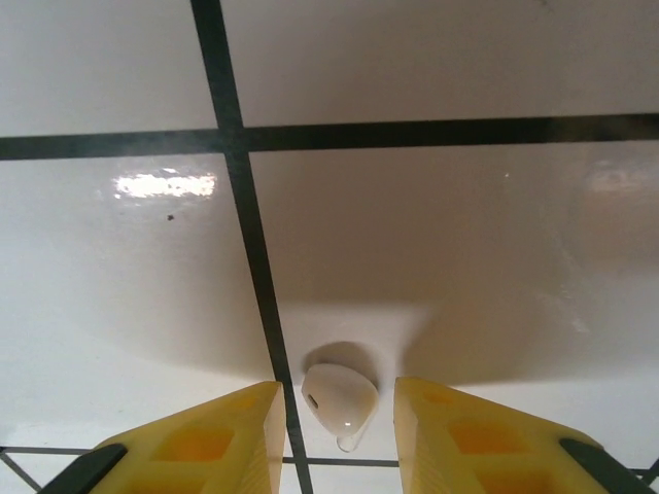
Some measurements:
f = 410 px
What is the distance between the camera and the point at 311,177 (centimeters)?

It's about 7 cm away.

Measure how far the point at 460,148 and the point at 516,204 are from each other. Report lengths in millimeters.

They're about 14 mm apart.

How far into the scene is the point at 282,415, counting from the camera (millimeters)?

Maybe 90 mm.

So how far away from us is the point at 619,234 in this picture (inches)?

3 in from the camera.

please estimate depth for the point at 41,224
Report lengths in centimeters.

Maybe 7 cm.

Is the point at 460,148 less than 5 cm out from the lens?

No.

